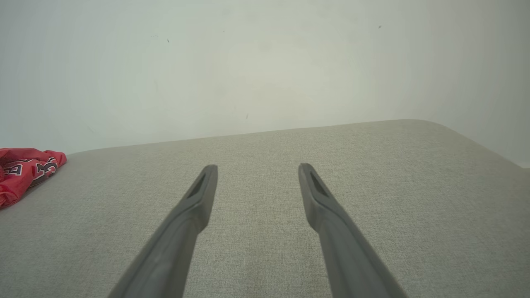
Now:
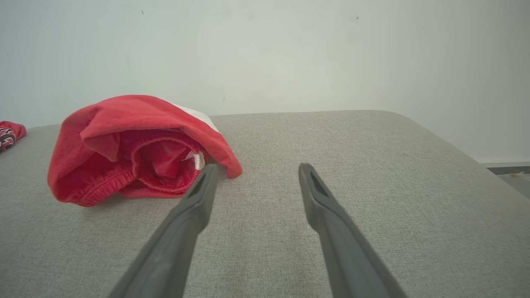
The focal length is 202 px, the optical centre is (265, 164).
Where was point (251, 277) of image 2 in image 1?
out of view
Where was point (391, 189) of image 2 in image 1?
[436, 212]
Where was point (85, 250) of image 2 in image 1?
hidden
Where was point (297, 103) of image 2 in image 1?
[320, 116]
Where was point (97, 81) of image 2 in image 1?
[129, 107]
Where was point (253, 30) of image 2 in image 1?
[272, 50]
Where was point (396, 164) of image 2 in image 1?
[437, 182]
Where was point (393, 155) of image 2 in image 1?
[432, 171]
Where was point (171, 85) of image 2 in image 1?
[195, 107]
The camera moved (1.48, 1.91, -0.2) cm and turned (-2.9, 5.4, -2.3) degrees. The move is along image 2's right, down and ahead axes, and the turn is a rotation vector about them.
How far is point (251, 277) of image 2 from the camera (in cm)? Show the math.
Same point in image 1: out of view, so can't triangulate
Depth ≈ 17.3 cm
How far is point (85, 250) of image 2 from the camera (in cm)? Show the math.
Same point in image 1: hidden, so can't triangulate
Depth ≈ 19.5 cm
